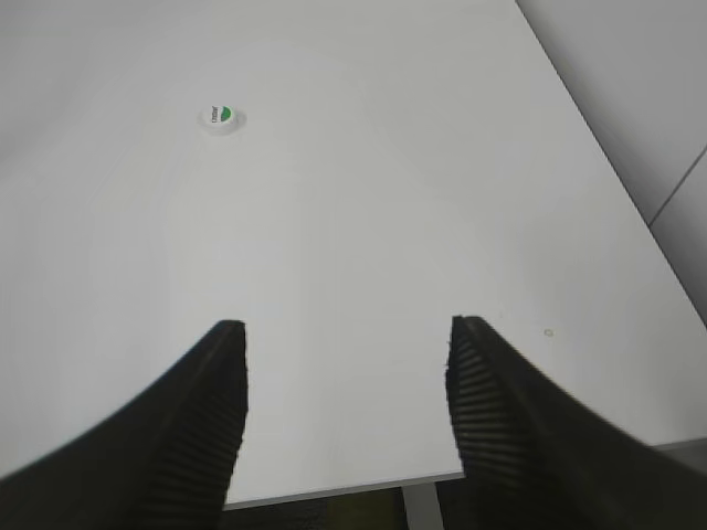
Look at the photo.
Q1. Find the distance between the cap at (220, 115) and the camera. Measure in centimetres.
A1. 50.8 cm

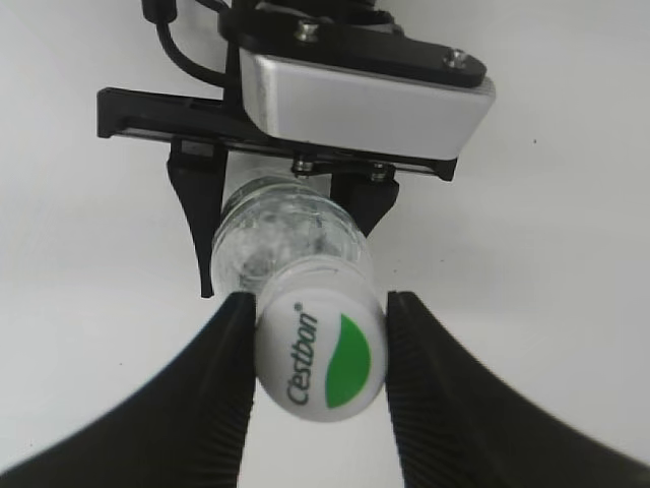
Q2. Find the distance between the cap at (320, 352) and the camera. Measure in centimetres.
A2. 11.4 cm

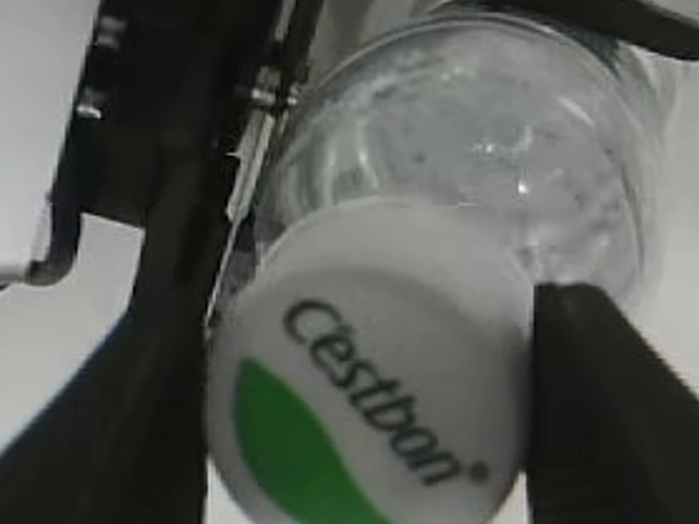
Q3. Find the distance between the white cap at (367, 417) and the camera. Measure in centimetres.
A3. 12.5 cm

